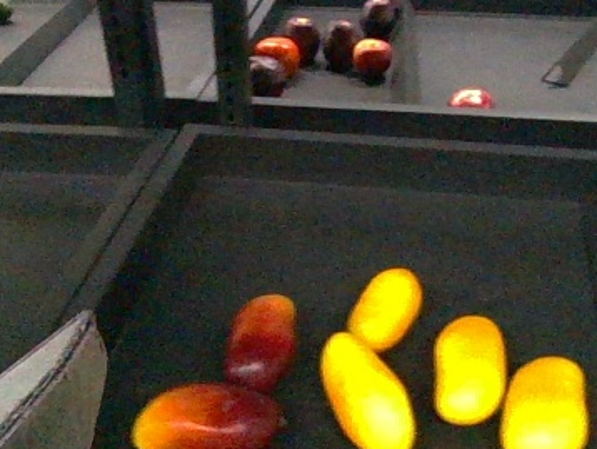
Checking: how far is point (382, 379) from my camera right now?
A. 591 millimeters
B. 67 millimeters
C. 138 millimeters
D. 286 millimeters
A.

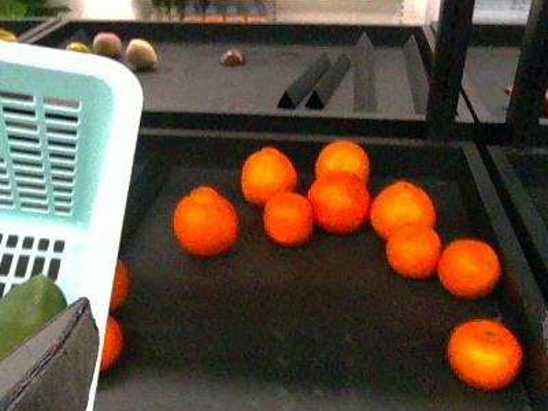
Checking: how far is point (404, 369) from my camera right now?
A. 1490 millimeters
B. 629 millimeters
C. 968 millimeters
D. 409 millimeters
B.

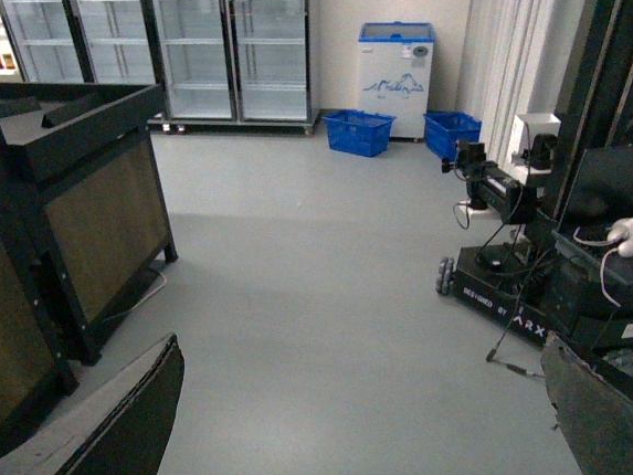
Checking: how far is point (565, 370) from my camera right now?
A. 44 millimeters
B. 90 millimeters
B.

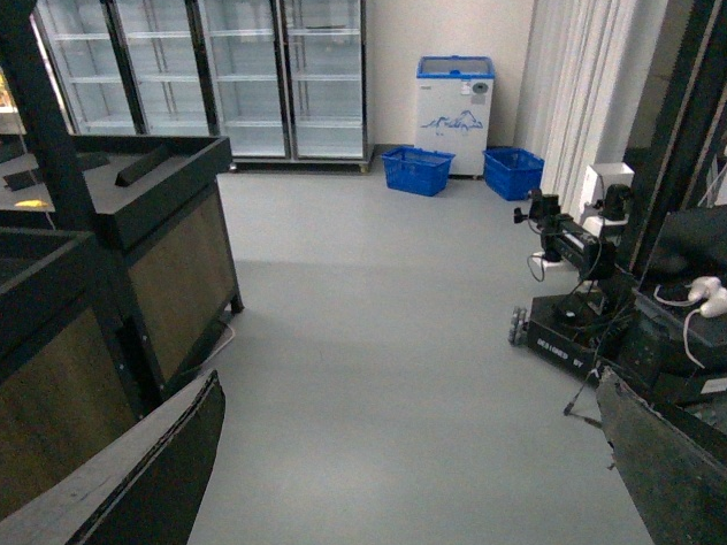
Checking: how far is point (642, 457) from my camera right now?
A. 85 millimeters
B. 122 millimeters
A.

